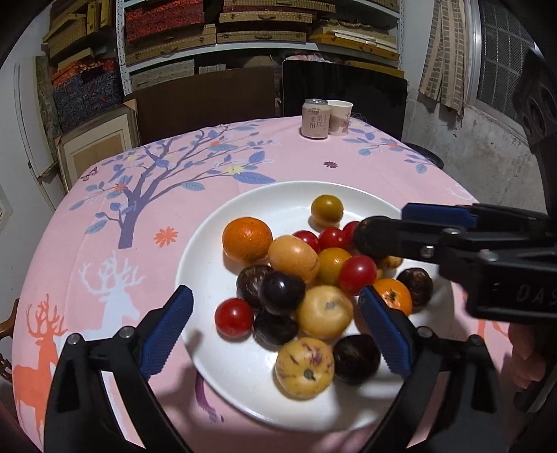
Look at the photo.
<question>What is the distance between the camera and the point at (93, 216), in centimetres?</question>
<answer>About 26.9 cm from the camera.</answer>
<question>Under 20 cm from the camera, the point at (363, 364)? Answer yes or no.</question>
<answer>Yes.</answer>
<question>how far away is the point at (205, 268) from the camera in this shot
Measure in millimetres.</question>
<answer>The camera is 192 mm from the point at (205, 268).</answer>
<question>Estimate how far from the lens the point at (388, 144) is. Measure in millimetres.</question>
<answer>About 457 mm from the camera.</answer>
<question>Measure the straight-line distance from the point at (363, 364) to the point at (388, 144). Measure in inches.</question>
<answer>Around 20.1 in.</answer>
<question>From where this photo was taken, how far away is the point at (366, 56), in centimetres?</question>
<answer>103.1 cm or so.</answer>
